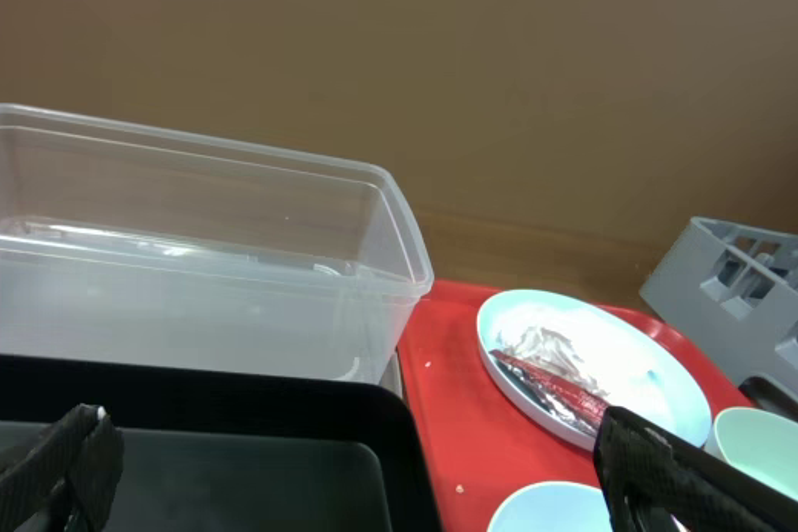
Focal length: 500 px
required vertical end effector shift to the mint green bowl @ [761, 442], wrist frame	197 mm down
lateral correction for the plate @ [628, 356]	right
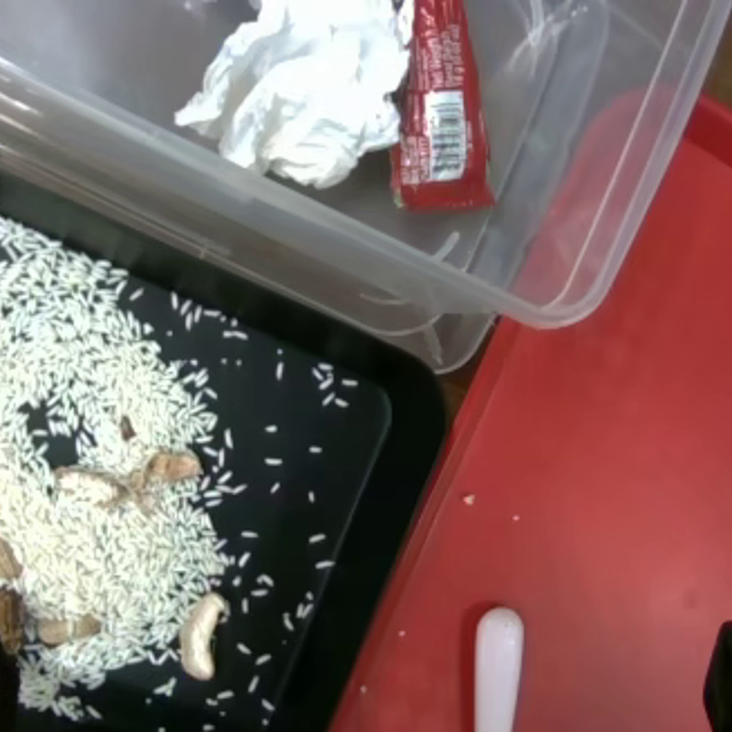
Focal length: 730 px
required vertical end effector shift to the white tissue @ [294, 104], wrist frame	55 mm up
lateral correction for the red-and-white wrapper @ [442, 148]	right
